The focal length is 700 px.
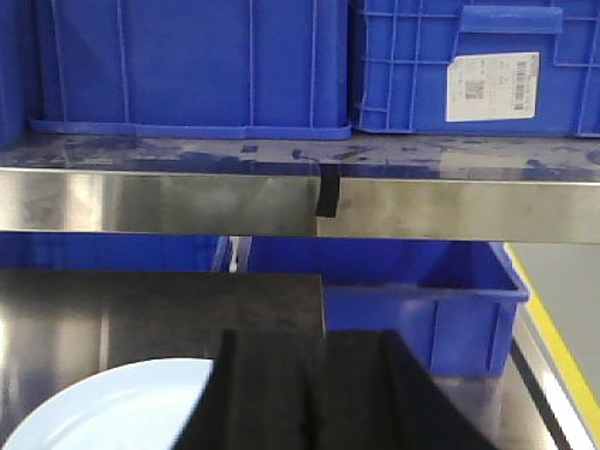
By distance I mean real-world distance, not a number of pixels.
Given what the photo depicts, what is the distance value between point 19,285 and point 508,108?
53.6 cm

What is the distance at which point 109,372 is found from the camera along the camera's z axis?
18.66 inches

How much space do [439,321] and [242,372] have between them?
114.8cm

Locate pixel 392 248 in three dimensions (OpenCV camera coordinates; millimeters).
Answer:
(183, 46, 1380)

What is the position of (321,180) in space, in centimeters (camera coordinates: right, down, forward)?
(1.9, -3.9, 60.2)

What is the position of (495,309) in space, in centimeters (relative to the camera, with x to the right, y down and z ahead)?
(33.3, 14.3, 120.1)

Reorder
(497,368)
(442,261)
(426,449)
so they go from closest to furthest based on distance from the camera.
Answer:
(426,449) → (497,368) → (442,261)

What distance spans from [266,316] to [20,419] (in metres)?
0.201

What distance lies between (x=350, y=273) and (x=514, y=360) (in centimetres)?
34.5

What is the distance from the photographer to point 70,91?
30.18 inches

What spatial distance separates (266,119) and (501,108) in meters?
0.262

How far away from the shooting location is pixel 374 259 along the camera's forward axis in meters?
1.398

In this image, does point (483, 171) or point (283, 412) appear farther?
point (483, 171)

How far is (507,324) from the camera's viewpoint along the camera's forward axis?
1215 mm

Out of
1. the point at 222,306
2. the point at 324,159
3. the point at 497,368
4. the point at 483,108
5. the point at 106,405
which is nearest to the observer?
the point at 106,405

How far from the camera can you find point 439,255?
139.6 cm

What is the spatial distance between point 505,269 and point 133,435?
2.982 feet

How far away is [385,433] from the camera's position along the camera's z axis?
0.088 meters

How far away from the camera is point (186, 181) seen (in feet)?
1.983

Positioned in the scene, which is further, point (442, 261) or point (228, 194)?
point (442, 261)

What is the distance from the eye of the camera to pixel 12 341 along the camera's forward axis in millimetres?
554

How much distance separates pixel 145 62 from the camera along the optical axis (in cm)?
75.4

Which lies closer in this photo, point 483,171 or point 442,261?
point 483,171
